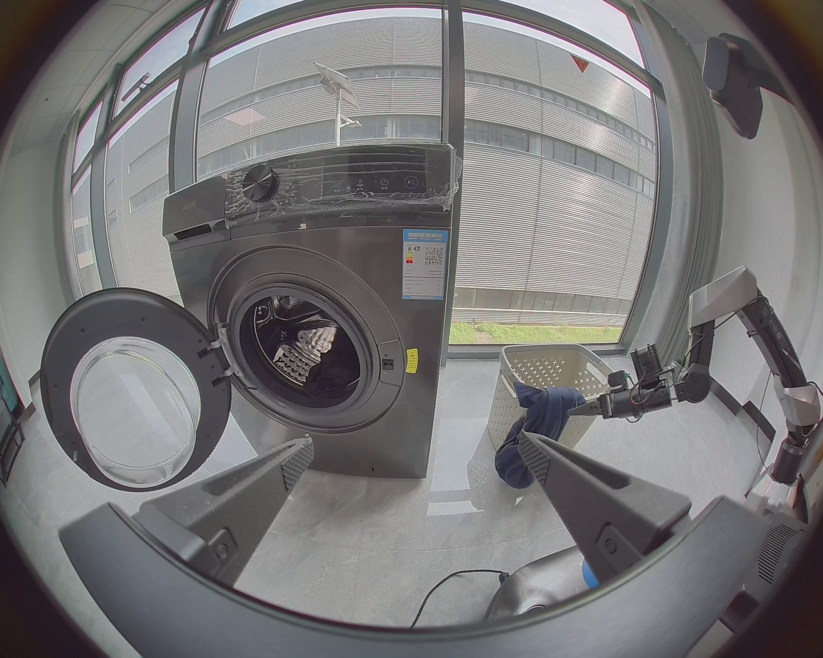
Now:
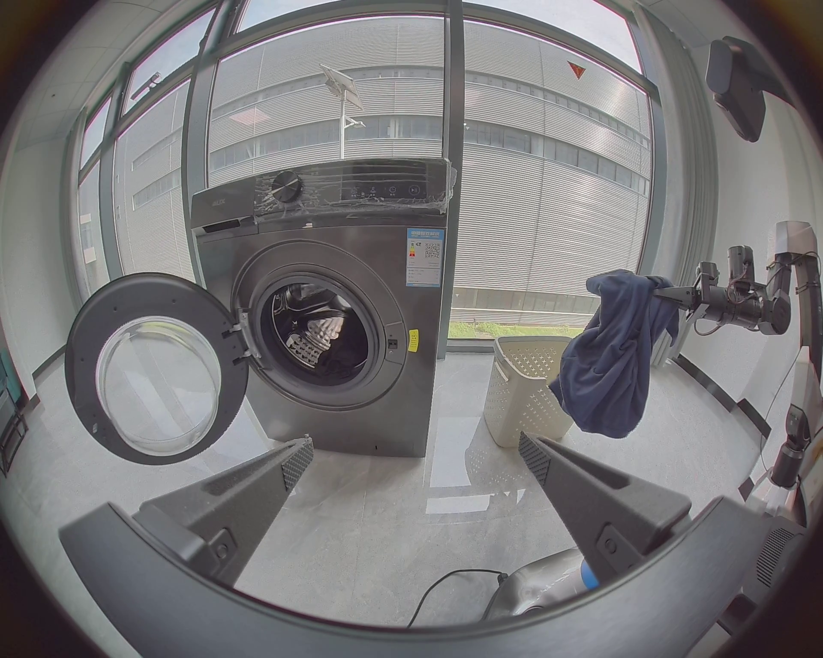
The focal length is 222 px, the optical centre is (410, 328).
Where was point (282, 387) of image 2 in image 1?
[268, 407]
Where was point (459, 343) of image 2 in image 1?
[460, 349]
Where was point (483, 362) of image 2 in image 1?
[486, 369]
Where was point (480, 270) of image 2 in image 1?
[480, 270]
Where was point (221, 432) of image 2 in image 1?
[203, 458]
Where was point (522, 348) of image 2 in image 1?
[529, 358]
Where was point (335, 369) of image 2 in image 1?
[325, 387]
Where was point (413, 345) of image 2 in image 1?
[411, 366]
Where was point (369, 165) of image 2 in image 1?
[355, 153]
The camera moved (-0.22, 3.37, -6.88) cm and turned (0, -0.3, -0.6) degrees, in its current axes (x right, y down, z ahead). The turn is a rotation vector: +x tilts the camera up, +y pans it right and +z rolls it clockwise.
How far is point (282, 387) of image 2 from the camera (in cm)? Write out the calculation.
Same point in image 1: (268, 407)
Lens distortion: too large to triangulate
Depth by eye ≈ 57.3 cm
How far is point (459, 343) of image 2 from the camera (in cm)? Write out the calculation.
Same point in image 1: (460, 349)
Lens distortion: small
With the camera's turn undone = (460, 349) rotated by (0, 0.3, 0.6) degrees = (461, 350)
Shift in y = 350 - 343 = 7 px, too small to triangulate
Depth by eye ≈ 132.9 cm
